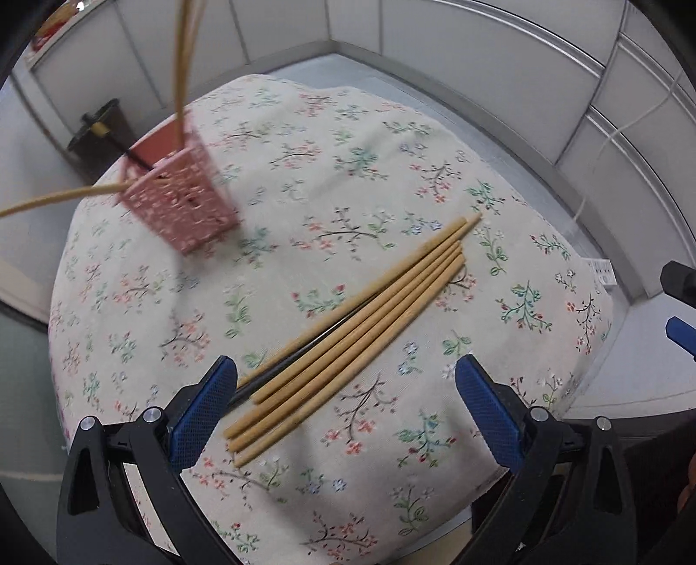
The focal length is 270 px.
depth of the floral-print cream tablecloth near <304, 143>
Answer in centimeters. Roughly 27.1 cm.
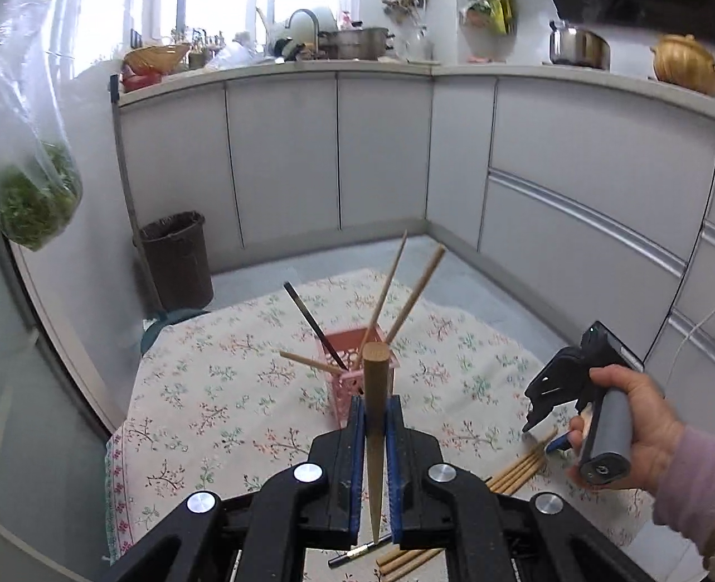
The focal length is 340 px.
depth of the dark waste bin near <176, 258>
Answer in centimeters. Roughly 96.7 cm.
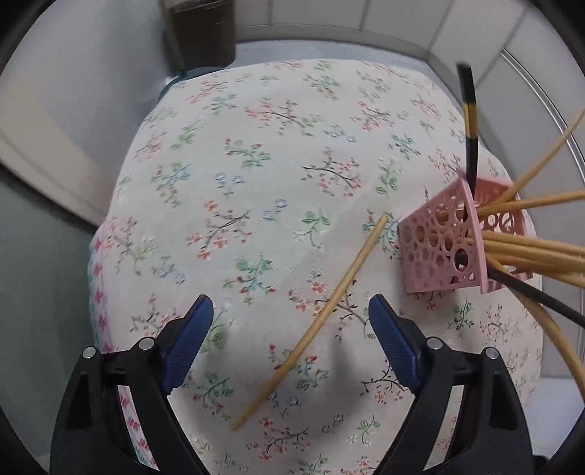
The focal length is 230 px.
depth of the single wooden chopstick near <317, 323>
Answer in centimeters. Roughly 18.9 cm.
